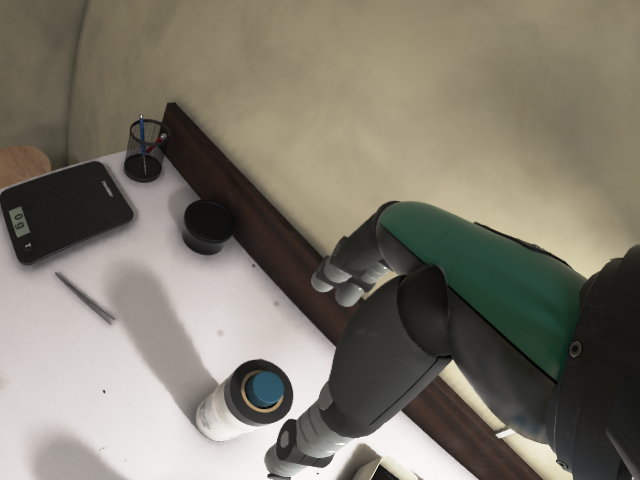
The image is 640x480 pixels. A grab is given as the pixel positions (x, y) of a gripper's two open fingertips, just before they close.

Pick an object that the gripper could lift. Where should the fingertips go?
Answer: [[232, 359], [283, 430]]

